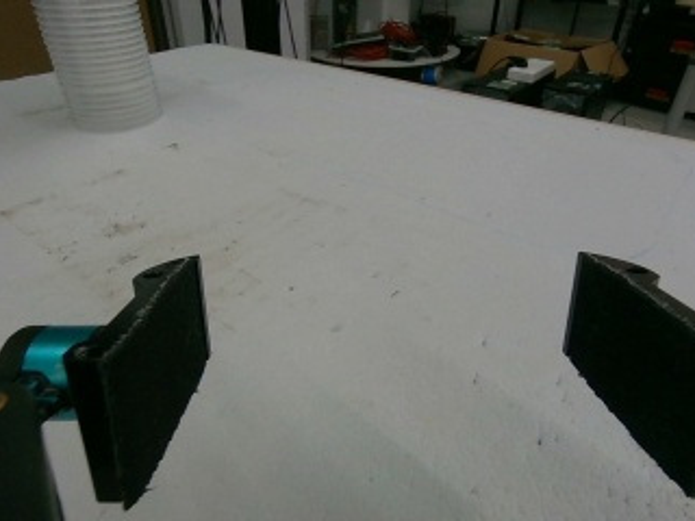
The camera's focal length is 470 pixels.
Operator: From this vantage point, how far off is the cup seen at (98, 59) (centimeters)? A rough figure will do.
Robot: 33 cm
Operator: Tell me the distance between the cup seen at (98, 59) and the spot at pixel (326, 213). Answer in centimeters. A rough figure will do.
Robot: 22 cm
Operator: What's the distance from my viewpoint to the spot at pixel (248, 142) (centimeters)? A rough figure will do.
Robot: 35 cm
Operator: If I'm looking through this camera, how far away is the spot at pixel (376, 415) (centimeters)? A rough figure will do.
Robot: 15 cm
Operator: With the spot at pixel (200, 487) as zero, what's the depth of the spot at pixel (348, 207) (centimeters)? A rough figure will do.
Robot: 13 cm
Operator: Identify whichever of the spot at pixel (24, 153) and the spot at pixel (522, 278) lies farther from the camera.
Robot: the spot at pixel (24, 153)
